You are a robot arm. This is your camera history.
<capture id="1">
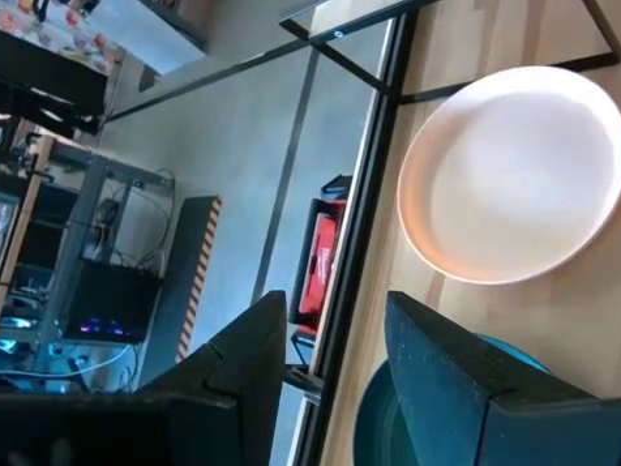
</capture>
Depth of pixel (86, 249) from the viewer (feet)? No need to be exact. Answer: 9
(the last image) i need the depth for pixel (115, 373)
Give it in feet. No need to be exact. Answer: 10
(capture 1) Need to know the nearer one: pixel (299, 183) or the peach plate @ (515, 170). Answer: peach plate @ (515, 170)
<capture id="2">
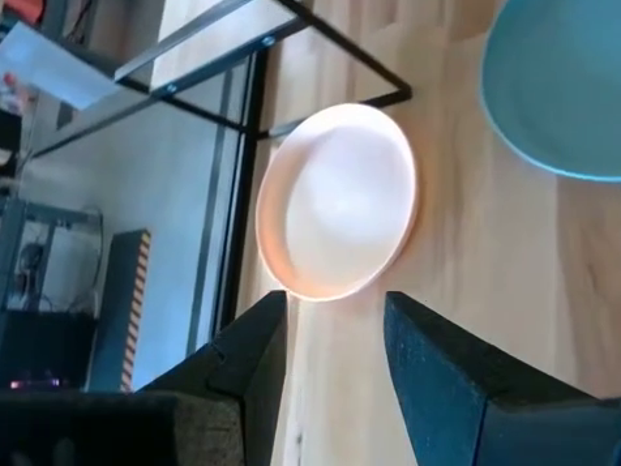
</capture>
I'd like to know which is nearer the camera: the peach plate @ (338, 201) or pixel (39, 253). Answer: peach plate @ (338, 201)
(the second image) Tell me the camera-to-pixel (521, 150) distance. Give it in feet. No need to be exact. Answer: 1
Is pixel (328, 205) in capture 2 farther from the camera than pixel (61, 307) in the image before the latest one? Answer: no
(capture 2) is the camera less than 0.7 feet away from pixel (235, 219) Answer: no
